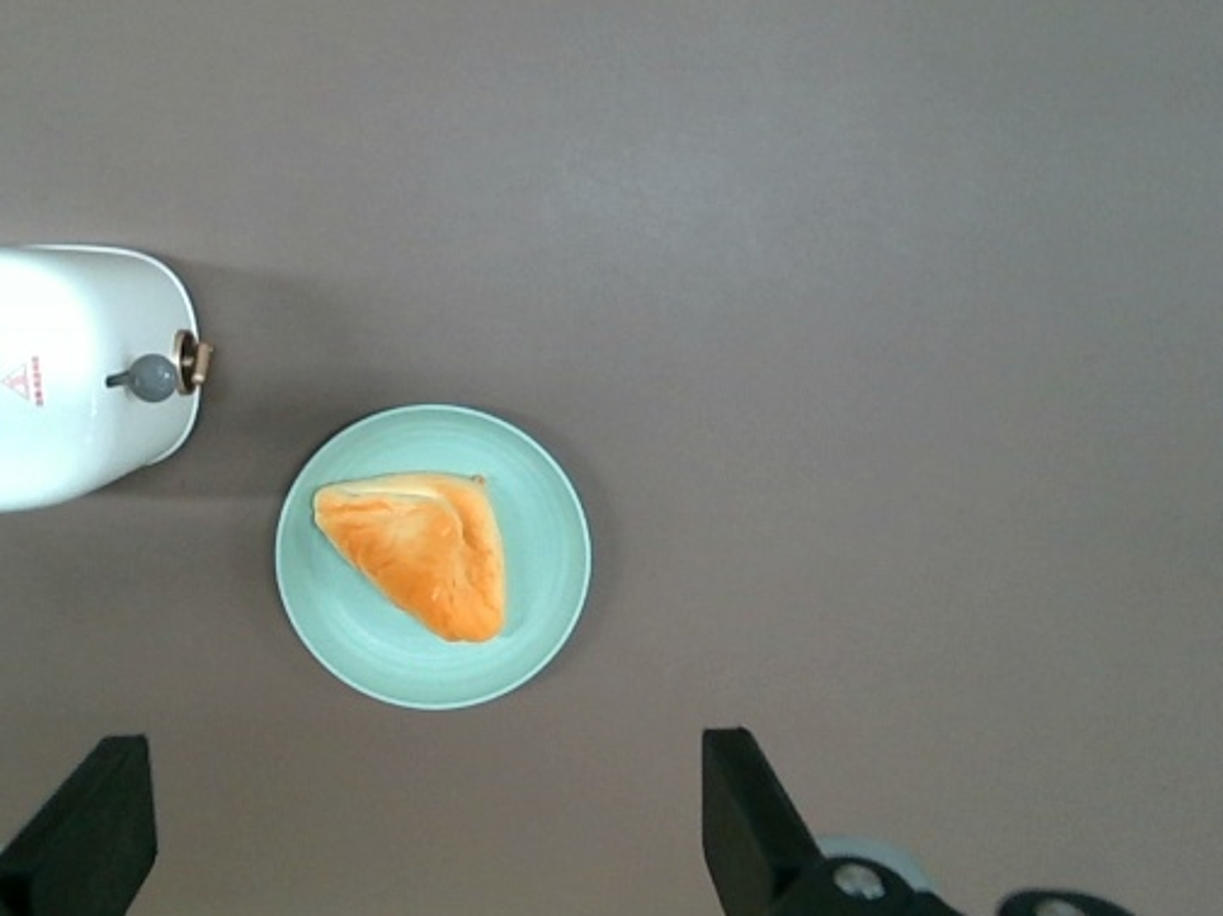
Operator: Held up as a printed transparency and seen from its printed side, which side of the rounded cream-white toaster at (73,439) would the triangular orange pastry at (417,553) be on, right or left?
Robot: right
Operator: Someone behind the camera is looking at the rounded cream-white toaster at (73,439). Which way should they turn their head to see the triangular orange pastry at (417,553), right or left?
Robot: right
